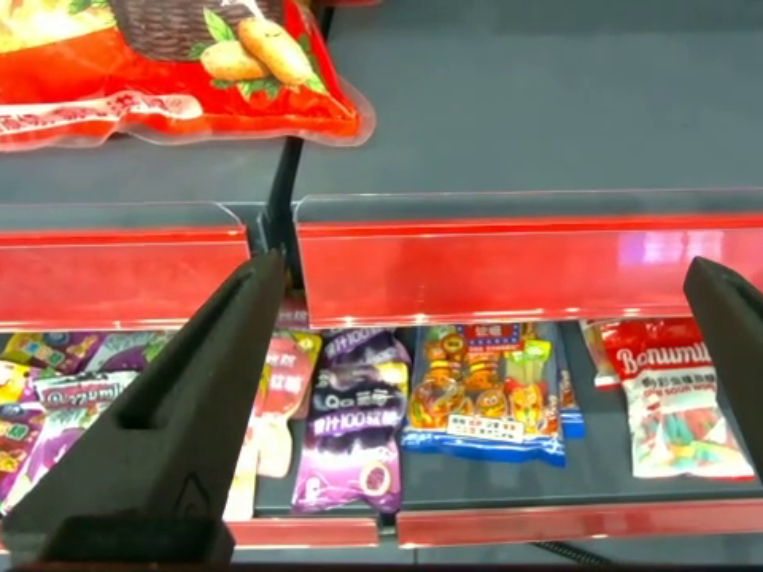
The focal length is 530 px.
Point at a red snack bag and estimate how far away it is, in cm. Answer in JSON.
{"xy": [132, 64], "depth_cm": 19.4}
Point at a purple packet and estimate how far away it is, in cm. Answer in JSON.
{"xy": [358, 423], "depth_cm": 50.4}
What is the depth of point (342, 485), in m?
0.475
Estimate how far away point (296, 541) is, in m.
0.483
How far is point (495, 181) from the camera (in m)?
0.177
